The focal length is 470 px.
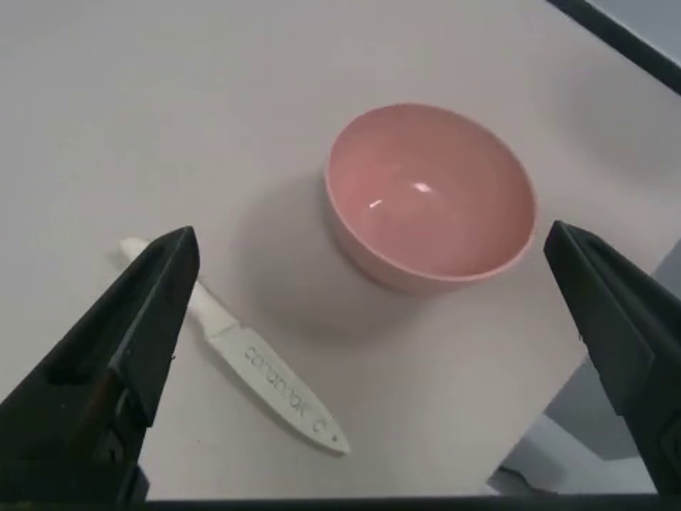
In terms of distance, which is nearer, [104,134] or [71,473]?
[71,473]

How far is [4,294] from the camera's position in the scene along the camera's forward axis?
0.30 meters

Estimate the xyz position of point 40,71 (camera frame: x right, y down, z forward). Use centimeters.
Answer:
(-26.1, -16.0, 40.0)

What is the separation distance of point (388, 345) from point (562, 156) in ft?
0.97

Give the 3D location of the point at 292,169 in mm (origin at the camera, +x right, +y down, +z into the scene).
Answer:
(-41, -74, 399)

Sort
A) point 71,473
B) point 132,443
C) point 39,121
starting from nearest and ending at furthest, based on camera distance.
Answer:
point 71,473, point 132,443, point 39,121

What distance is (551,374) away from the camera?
345 millimetres

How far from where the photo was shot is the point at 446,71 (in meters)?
0.51

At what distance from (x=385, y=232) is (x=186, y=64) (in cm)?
25.7

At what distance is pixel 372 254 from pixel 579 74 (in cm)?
43.2

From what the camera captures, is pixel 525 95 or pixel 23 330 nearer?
pixel 23 330

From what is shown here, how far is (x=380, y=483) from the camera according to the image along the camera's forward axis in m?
0.28

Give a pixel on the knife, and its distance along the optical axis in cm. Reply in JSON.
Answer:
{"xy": [236, 348], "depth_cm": 29.8}

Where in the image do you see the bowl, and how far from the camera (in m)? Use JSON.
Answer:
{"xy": [427, 193], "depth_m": 0.383}

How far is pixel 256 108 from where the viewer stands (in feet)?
1.41

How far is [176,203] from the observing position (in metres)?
0.36

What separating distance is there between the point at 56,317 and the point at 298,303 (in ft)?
0.52

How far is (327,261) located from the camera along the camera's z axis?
0.36 meters

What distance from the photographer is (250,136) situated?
0.41 metres
